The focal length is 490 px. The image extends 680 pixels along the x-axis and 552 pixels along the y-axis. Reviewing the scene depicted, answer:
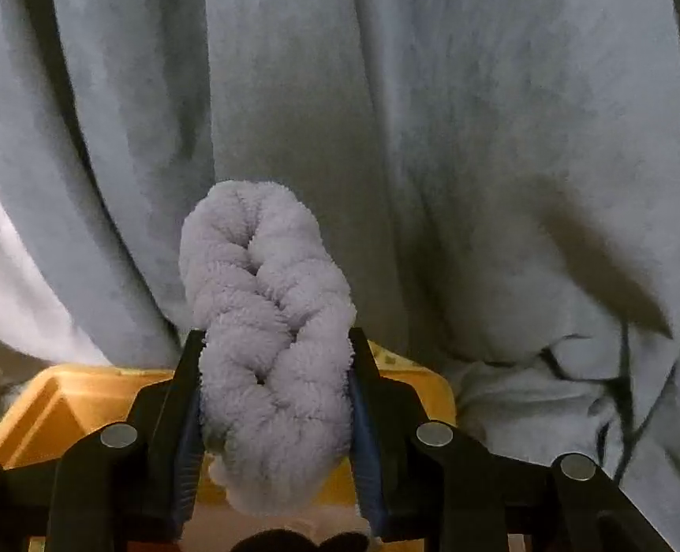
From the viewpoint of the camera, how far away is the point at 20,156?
265 mm

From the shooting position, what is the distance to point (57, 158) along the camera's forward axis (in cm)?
26.7

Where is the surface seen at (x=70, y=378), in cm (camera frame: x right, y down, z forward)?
(-19.7, 8.2, 31.9)

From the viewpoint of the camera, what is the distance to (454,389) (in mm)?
412

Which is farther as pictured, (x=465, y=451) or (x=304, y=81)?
(x=304, y=81)

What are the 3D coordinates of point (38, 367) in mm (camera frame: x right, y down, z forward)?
(-310, 106, 435)

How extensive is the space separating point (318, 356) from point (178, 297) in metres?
0.268

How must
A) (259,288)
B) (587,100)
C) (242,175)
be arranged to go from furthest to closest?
1. (242,175)
2. (587,100)
3. (259,288)

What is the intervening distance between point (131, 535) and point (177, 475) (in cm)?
1.3

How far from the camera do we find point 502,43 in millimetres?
223

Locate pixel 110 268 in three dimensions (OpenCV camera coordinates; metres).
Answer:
(-0.161, -0.002, 0.316)

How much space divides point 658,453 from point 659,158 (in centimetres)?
21.6

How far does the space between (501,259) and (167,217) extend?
0.225m

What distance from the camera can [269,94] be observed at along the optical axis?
244 mm

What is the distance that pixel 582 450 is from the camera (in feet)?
1.143

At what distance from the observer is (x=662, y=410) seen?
0.284 meters

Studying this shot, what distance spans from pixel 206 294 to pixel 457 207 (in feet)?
0.770

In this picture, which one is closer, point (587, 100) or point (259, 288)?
point (259, 288)

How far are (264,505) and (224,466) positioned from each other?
0.012 metres

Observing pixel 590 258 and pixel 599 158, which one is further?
pixel 590 258

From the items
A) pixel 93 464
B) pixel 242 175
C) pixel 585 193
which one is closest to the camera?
pixel 93 464

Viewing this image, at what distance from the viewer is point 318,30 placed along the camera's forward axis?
0.230 meters

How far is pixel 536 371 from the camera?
0.385 m
